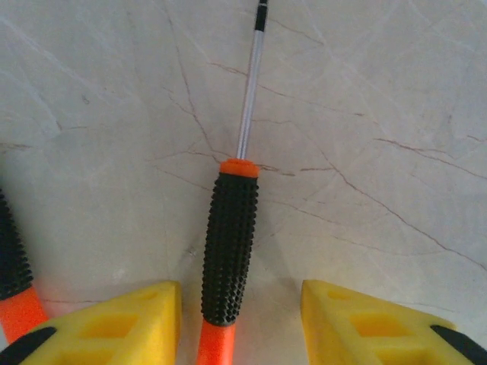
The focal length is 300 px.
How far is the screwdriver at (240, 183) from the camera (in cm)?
8.2
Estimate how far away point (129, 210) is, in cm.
9.0
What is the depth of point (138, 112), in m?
0.087
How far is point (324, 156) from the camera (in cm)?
8.9
